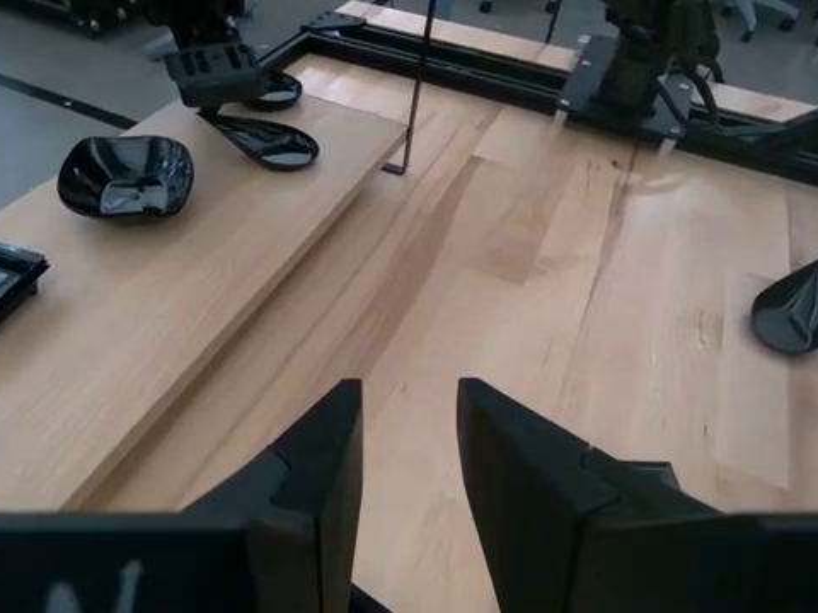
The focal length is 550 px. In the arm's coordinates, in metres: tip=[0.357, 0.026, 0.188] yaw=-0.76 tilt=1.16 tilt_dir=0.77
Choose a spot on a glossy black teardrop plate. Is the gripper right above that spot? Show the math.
Glossy black teardrop plate: pixel (793, 305)
Where the gripper would land: below the image
Error right in the image ≈ 0.306 m
Error up in the image ≈ 0.216 m
Image right, in the arm's axes = (cos(yaw), sin(yaw)) = (cos(-0.76), sin(-0.76)) = (0.725, -0.689)
Image up, in the arm's axes = (-sin(yaw), cos(yaw)) = (0.689, 0.725)
Move = error right · image right + error up · image up = 0.306 · (0.725, -0.689) + 0.216 · (0.689, 0.725) = (0.371, -0.054) m
New position = tip + move = (0.357, 0.026) + (0.371, -0.054) = (0.728, -0.028) m
Distance to move = √(0.371² + (-0.054)²) = 0.375 m
Lined up (within 0.02 m)? 0.375 ≥ 0.02, so no
